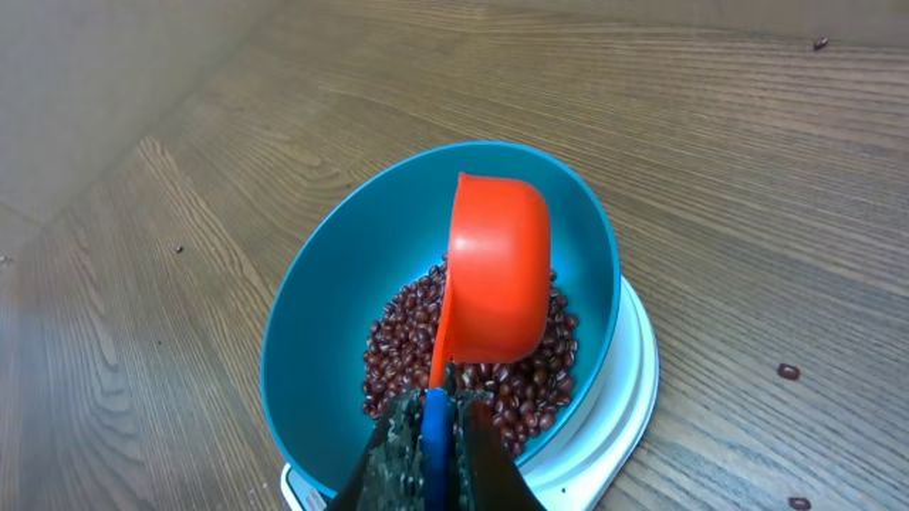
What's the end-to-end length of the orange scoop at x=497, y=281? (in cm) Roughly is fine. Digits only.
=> 6
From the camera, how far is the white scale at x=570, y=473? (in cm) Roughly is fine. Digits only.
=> 20
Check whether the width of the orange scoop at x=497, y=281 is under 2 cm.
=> No
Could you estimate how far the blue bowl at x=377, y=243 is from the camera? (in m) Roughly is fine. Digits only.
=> 0.27
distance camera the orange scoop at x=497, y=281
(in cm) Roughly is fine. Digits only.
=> 13
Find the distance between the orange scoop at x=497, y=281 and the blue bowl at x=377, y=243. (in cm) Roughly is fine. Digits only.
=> 15
